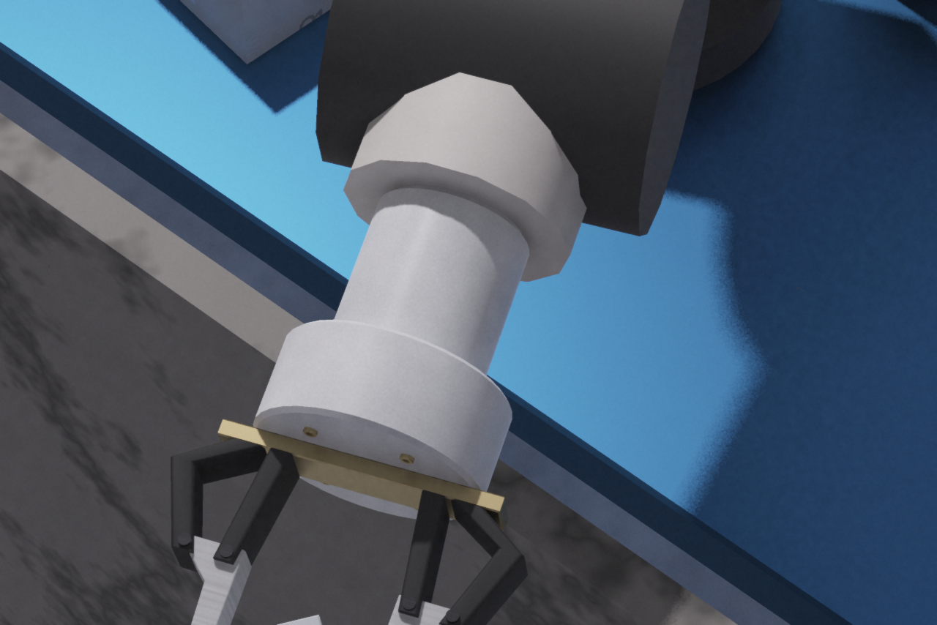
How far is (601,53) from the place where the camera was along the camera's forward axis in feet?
3.677

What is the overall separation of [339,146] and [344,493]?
12.2 centimetres

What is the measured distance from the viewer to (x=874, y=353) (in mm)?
1387

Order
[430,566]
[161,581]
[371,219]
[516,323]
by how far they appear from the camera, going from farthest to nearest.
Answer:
1. [161,581]
2. [516,323]
3. [371,219]
4. [430,566]

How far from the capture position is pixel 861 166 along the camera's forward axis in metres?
1.441

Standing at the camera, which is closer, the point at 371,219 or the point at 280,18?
the point at 371,219

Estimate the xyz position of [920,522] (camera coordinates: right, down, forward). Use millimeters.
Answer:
(183, 85, 1342)

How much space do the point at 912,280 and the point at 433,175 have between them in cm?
34.9

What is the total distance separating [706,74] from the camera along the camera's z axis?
145.3 centimetres

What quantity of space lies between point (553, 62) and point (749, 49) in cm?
35.7

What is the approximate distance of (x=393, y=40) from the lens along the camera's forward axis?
1132 millimetres

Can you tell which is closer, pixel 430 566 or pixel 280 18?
pixel 430 566

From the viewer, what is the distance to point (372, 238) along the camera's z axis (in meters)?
1.131

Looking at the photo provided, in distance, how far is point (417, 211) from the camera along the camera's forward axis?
3.690ft

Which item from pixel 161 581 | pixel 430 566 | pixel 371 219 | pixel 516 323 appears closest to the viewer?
pixel 430 566

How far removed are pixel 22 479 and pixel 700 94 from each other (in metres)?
0.356

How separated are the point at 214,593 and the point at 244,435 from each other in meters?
0.057

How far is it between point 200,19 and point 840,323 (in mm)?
320

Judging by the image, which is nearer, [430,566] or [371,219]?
[430,566]

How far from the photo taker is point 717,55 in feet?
4.744

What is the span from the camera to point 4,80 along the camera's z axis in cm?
149.8

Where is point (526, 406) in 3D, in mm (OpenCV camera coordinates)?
(24, 39, 1373)

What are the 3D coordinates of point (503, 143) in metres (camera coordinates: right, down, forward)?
(0.012, -0.057, 1.120)
